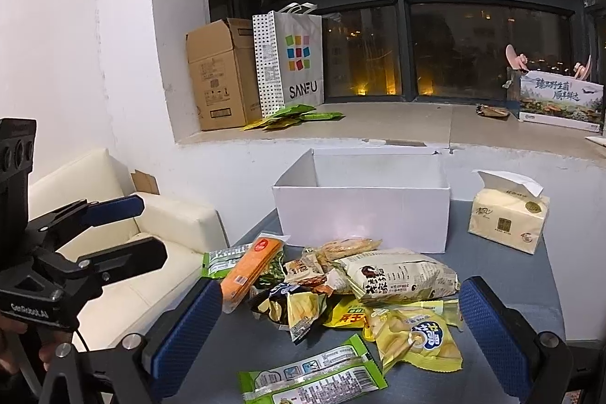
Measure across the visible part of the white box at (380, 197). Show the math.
Actual span ≈ 28.0 cm
Edge pixels: (273, 191), (449, 201)
Span in pixels = √((449 − 273)² + (201 − 191)²) = 176 px
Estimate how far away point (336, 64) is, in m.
1.135
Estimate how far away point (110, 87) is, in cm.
96.2
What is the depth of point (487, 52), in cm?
85.8
